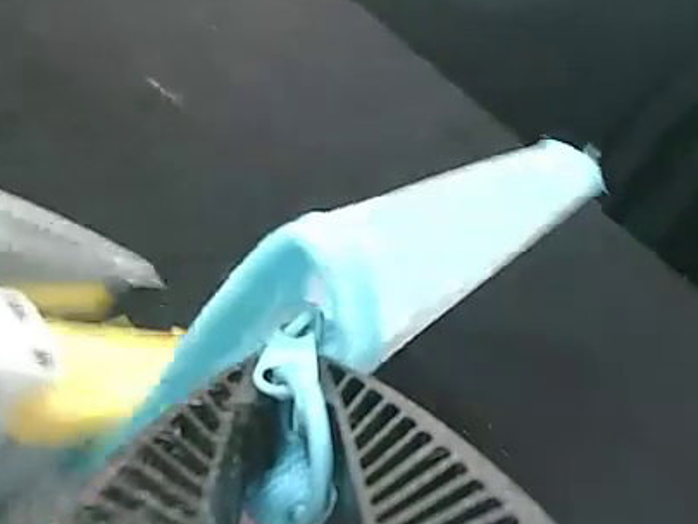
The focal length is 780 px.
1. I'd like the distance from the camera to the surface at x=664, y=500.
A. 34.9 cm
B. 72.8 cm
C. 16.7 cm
A.
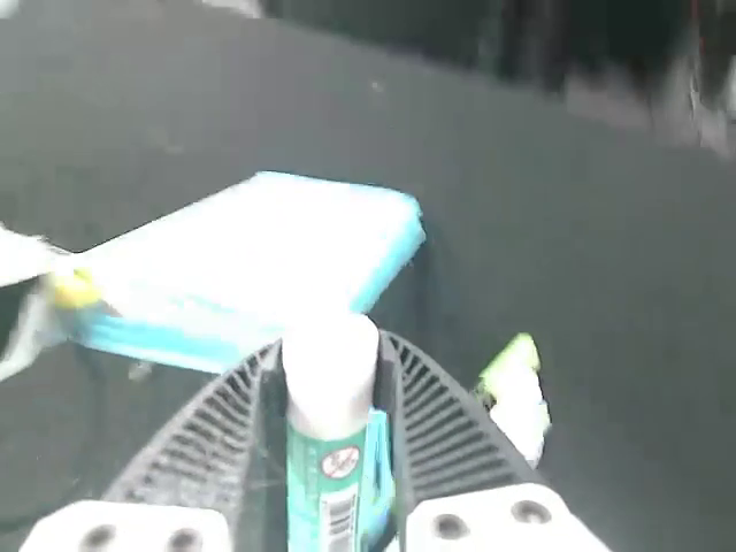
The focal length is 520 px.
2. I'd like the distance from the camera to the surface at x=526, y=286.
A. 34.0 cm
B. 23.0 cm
A.
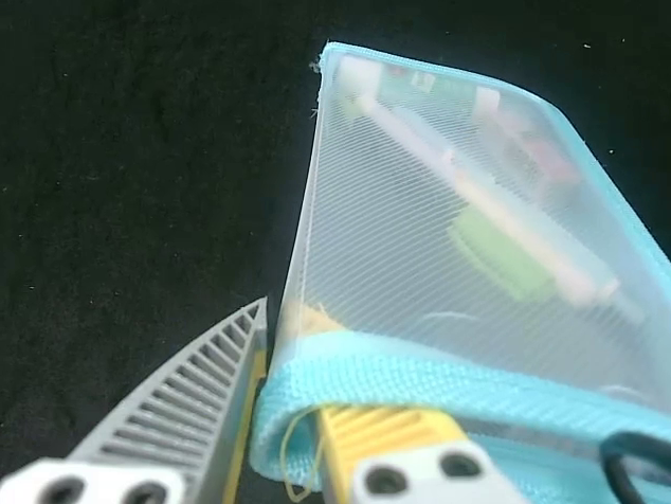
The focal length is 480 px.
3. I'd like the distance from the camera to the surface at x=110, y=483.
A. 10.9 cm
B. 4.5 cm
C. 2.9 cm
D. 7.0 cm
D.
